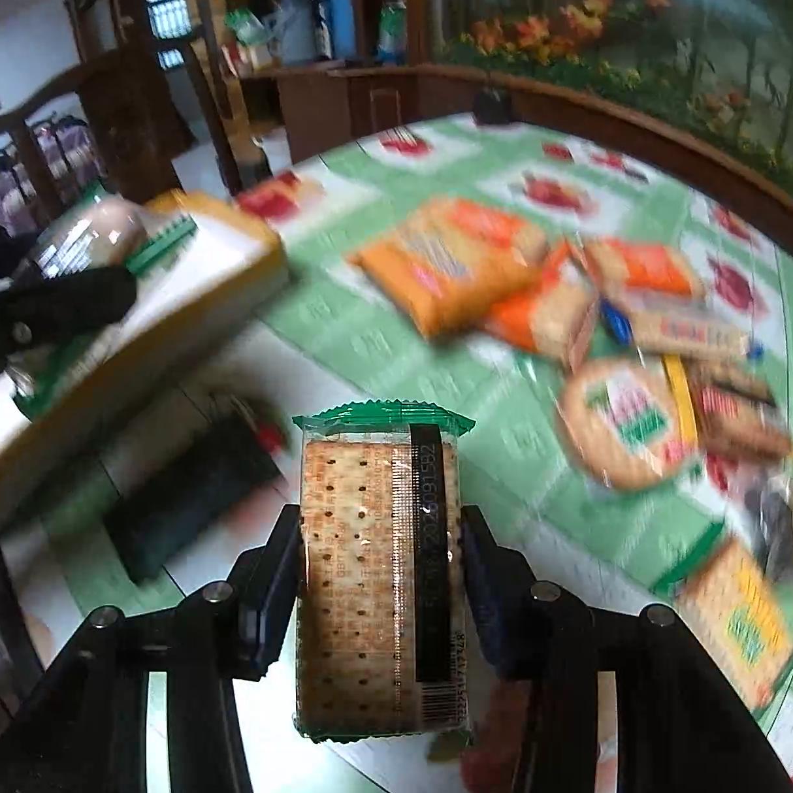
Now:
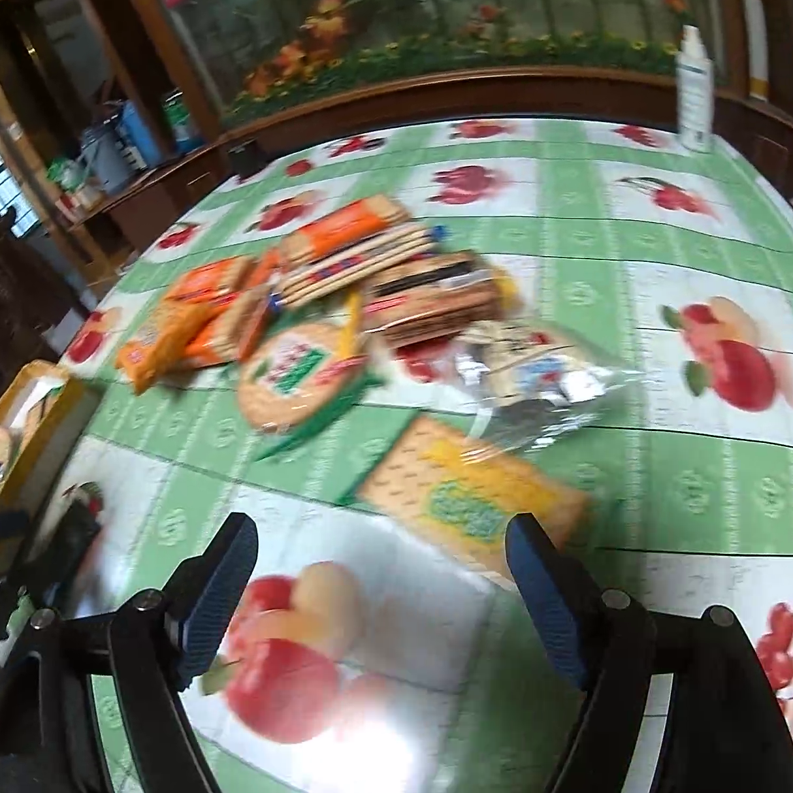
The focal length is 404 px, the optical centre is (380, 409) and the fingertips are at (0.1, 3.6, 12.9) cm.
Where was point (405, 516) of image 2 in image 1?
[714, 627]
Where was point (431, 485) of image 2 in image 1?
[733, 605]
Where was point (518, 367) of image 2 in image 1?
out of view
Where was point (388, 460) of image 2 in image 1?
[714, 571]
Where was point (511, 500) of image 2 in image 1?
[766, 634]
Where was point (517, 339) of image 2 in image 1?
out of view
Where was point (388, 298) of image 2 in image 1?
[722, 398]
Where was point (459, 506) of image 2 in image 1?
[743, 629]
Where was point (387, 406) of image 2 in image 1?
[691, 503]
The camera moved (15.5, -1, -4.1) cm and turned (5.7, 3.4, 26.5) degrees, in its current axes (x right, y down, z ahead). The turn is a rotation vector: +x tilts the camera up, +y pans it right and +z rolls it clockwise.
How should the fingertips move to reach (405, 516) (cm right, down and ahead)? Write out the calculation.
Match in image 1: (714, 627)
Lens distortion: too large to triangulate
Depth by eye ≈ 15.2 cm
Right of the camera = (x − centre x) × depth ÷ focal length = (405 − 380) × 15.2 ÷ 404 = 0.9 cm
Down from the camera = (y − centre y) × depth ÷ focal length = (516 − 409) × 15.2 ÷ 404 = 4.0 cm
Offset = (right, down, depth) − fingertips = (0.9, 4.0, 15.2) − (0.1, 3.6, 12.9) = (0.8, 0.4, 2.3) cm
Would closing now pinch that exact spot? no
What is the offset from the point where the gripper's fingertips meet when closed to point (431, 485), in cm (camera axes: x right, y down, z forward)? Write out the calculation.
Match in image 1: (733, 605)
Lens distortion: too large to triangulate
Depth by eye ≈ 15.5 cm
Right of the camera = (x − centre x) × depth ÷ focal length = (431 − 380) × 15.5 ÷ 404 = 2.0 cm
Down from the camera = (y − centre y) × depth ÷ focal length = (485 − 409) × 15.5 ÷ 404 = 2.9 cm
Offset = (right, down, depth) − fingertips = (2.0, 2.9, 15.5) − (0.1, 3.6, 12.9) = (1.9, -0.7, 2.6) cm
Would closing now pinch that exact spot? no
